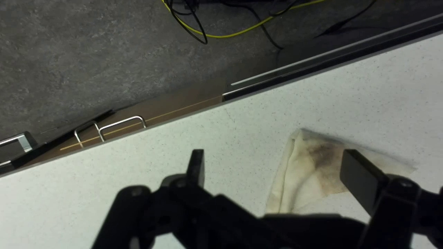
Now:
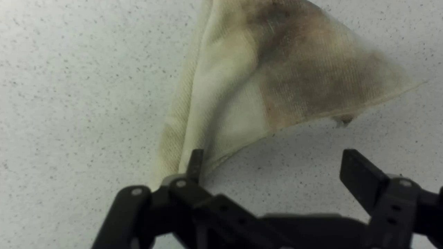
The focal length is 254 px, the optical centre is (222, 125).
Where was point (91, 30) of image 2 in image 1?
[240, 155]
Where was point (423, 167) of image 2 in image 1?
hidden
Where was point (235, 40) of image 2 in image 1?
[304, 160]
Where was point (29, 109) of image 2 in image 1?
[215, 187]
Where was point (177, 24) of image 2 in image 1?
[276, 149]
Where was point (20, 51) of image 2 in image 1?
[214, 165]
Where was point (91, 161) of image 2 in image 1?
hidden
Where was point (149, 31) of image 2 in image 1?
[264, 153]
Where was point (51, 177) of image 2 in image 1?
hidden
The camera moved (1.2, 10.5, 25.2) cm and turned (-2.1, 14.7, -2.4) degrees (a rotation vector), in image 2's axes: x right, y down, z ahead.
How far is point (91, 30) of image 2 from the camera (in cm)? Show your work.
In image 1: (240, 155)
Lens distortion: small
With the camera's turn undone = (240, 155) rotated by (2.1, -14.7, 2.4) degrees = (173, 145)
Parallax in y = 145 - 30 = 115 px
Pixels from centre = 145 - 125 = 20 px
Depth = (focal length · move down - pixels from centre · move ahead) / parallax = (254 · 10.5 - 20 · 25.2) / 115 = (2667 - 504) / 115 = 2163 / 115 = 18.8 cm
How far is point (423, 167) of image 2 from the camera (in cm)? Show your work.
In image 1: hidden, so can't triangulate
Estimated depth ≈ 29.5 cm
